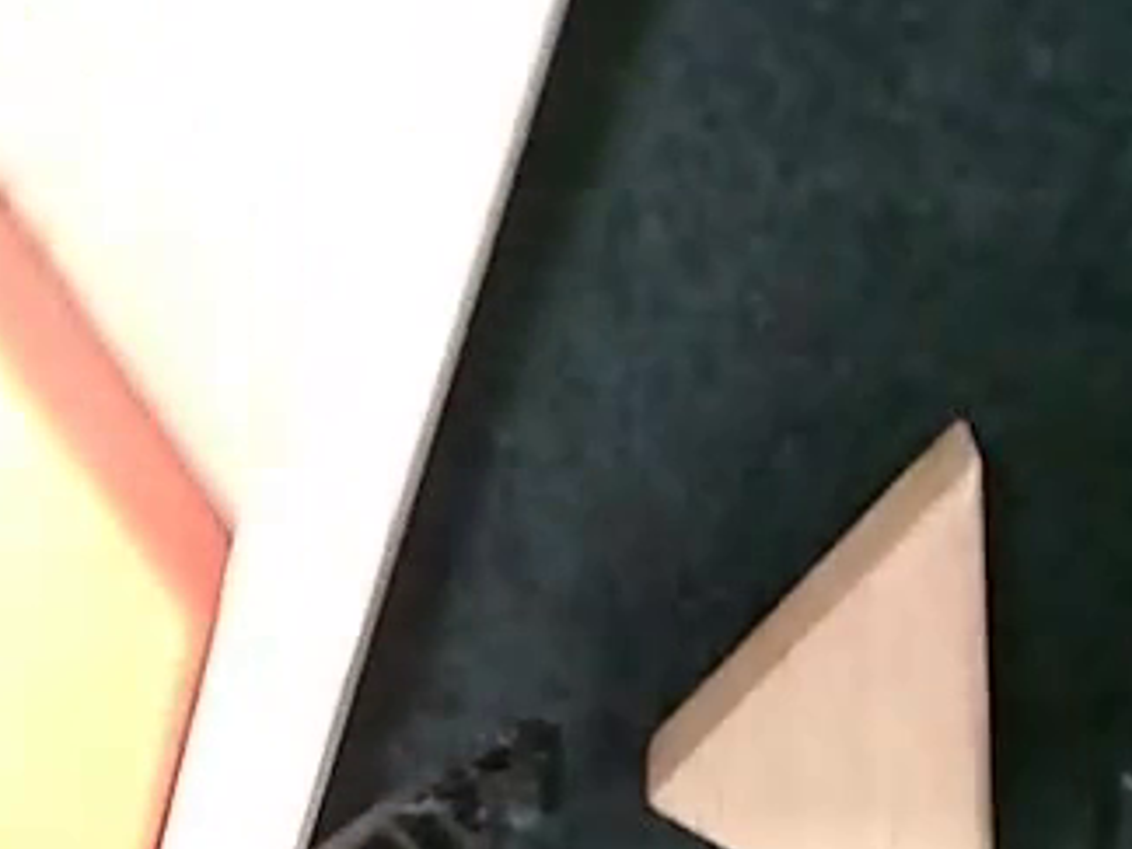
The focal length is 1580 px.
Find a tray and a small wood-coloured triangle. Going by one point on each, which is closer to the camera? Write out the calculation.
Tray: pixel (281, 26), depth ≈ 10.0 cm
Small wood-coloured triangle: pixel (861, 724), depth ≈ 12.3 cm
Comparison: 10.0 < 12.3
Closer: tray
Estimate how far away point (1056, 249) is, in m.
0.107
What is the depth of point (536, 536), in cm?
11.9
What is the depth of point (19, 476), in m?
0.112
